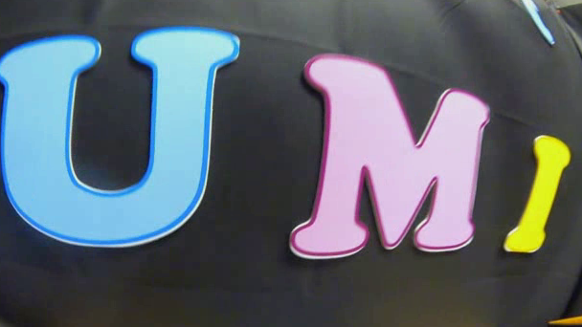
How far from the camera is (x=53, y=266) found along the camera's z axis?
1.004 feet

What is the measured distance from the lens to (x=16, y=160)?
0.28m

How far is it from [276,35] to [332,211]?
27.3cm

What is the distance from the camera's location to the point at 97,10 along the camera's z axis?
31.2cm

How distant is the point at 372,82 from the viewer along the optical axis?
409 mm

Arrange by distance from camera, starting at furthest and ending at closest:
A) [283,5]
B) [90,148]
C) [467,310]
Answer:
[467,310] → [283,5] → [90,148]

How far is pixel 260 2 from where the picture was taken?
14.68 inches

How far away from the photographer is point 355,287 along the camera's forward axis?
16.67 inches

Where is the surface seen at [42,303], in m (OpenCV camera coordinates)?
(-0.381, 0.231, 0.308)

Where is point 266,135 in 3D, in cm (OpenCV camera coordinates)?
(-2.9, -4.0, 37.2)

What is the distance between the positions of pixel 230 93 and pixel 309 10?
187 millimetres

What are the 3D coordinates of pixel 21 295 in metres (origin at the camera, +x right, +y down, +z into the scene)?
(-0.417, 0.216, 0.294)

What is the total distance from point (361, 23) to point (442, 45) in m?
0.16

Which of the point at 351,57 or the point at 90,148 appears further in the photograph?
the point at 351,57

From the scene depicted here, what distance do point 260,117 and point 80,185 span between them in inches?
9.53

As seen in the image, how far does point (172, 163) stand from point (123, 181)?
0.07 m

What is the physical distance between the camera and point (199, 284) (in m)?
0.37

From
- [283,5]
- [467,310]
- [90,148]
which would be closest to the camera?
[90,148]

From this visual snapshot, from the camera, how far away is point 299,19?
0.39m

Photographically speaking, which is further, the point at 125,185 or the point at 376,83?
the point at 376,83

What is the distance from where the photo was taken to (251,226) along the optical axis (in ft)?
1.23

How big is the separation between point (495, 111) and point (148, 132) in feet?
1.89

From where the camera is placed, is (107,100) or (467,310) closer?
(107,100)
